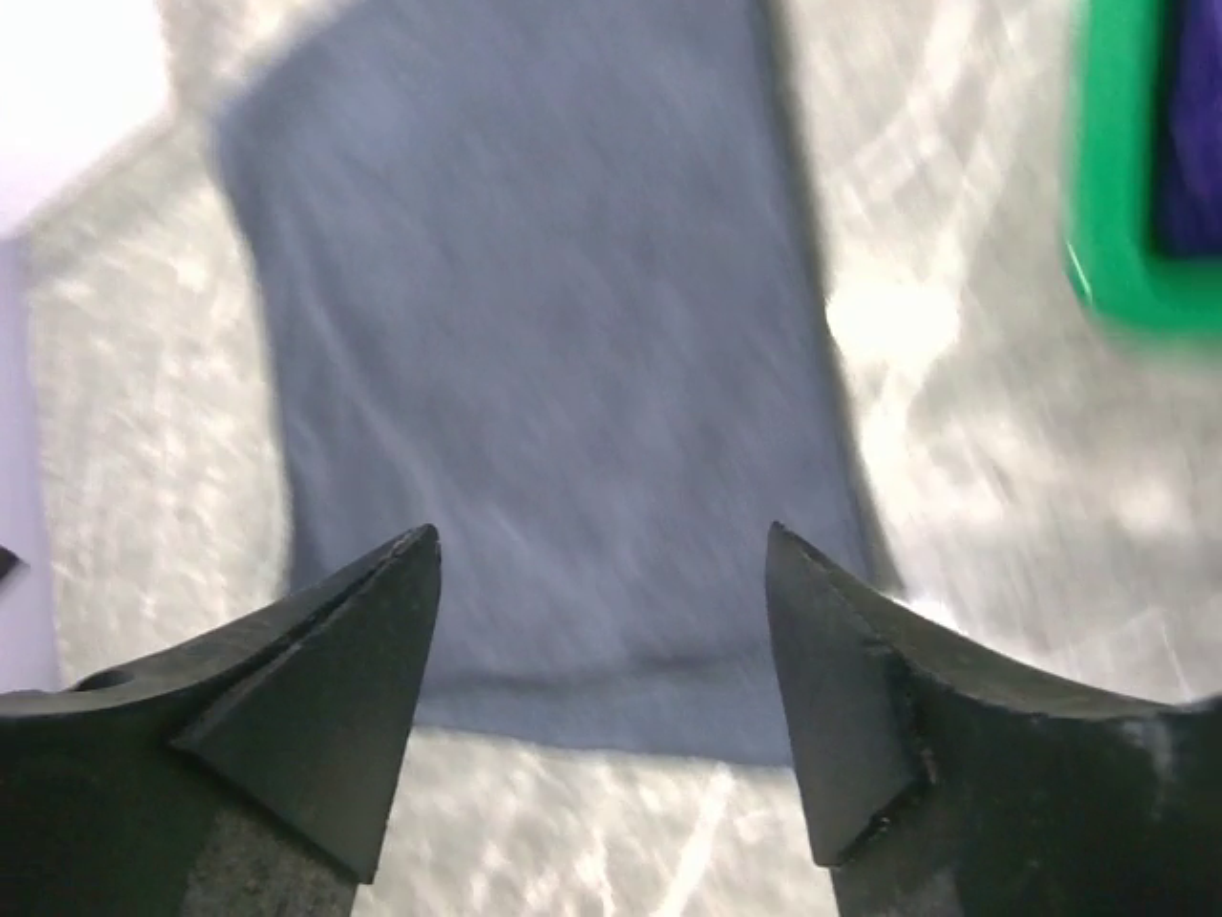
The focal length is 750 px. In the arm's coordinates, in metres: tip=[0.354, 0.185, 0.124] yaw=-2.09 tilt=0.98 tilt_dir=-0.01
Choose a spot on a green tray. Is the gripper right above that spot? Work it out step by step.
Green tray: pixel (1131, 285)
Going straight down, the gripper lands at: (813, 496)
Offset right in the image: about 0.085 m
Offset up in the image: about 0.049 m
Image right, in the arm's axes = (cos(yaw), sin(yaw)) = (cos(-2.09), sin(-2.09)) = (-0.496, -0.868)
Image up, in the arm's axes = (-sin(yaw), cos(yaw)) = (0.868, -0.496)
Move = offset right * image right + offset up * image up = 0.085 * (-0.496, -0.868) + 0.049 * (0.868, -0.496) = (0.000, -0.098) m
Goal = tip + move = (0.354, 0.185) + (0.000, -0.098) = (0.354, 0.087) m
Length of the move = sqrt(0.000^2 + (-0.098)^2) = 0.098 m
Lined up (within 0.02 m)? 0.098 >= 0.02, so no
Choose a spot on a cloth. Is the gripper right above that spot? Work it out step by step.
Cloth: pixel (520, 214)
Going straight down, the gripper lands at: (813, 496)
Offset right in the image: about -0.120 m
Offset up in the image: about 0.103 m
Image right, in the arm's axes = (cos(yaw), sin(yaw)) = (cos(-2.09), sin(-2.09)) = (-0.496, -0.868)
Image up, in the arm's axes = (-sin(yaw), cos(yaw)) = (0.868, -0.496)
Move = offset right * image right + offset up * image up = -0.120 * (-0.496, -0.868) + 0.103 * (0.868, -0.496) = (0.149, 0.053) m
Goal = tip + move = (0.354, 0.185) + (0.149, 0.053) = (0.503, 0.238) m
Length of the move = sqrt(0.149^2 + 0.053^2) = 0.158 m
Lined up (within 0.02 m)? 0.158 >= 0.02, so no
